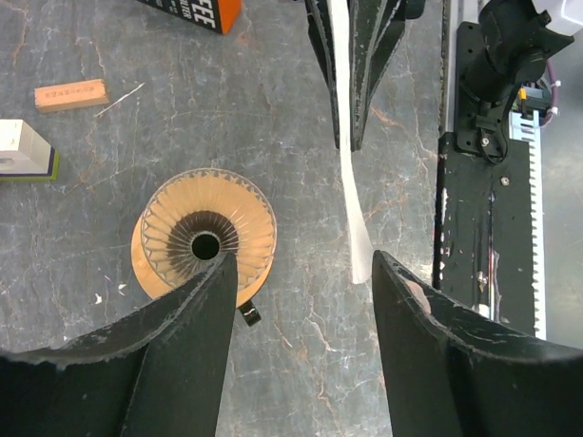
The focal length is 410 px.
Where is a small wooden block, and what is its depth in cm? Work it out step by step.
Pixel: (73, 95)
Endpoints: (36, 101), (105, 90)
Apparent span = sqrt((105 - 36)**2 + (101 - 90)**2) = 70 px
Real span ~ 7.5 cm
Depth = focal length * real span / apparent span = 410 * 7.5 / 70 = 43.9 cm
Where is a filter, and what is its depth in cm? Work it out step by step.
Pixel: (207, 218)
Endpoints: (135, 228), (275, 242)
Apparent span = sqrt((275 - 135)**2 + (242 - 228)**2) = 141 px
Real span ~ 11.8 cm
Depth = focal length * real span / apparent span = 410 * 11.8 / 141 = 34.3 cm
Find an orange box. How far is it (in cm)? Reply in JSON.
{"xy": [204, 2], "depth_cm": 47.7}
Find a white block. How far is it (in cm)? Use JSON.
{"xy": [3, 140], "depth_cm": 37.4}
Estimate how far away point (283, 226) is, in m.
0.462
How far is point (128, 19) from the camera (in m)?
0.516
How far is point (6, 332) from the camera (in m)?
0.398
